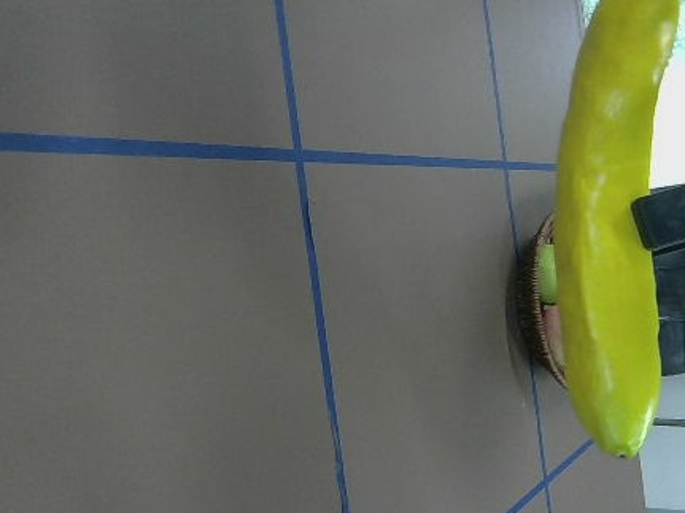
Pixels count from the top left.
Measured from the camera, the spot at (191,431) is 48.8 centimeters away.
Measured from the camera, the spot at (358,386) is 64.8 centimeters away.
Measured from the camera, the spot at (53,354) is 41.5 centimeters away.
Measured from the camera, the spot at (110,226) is 45.7 centimeters away.
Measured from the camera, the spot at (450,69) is 86.9 centimeters away.
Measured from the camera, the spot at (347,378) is 63.6 centimeters away.
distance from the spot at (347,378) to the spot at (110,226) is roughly 26.3 centimeters
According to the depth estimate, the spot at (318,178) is 63.6 centimeters from the camera.
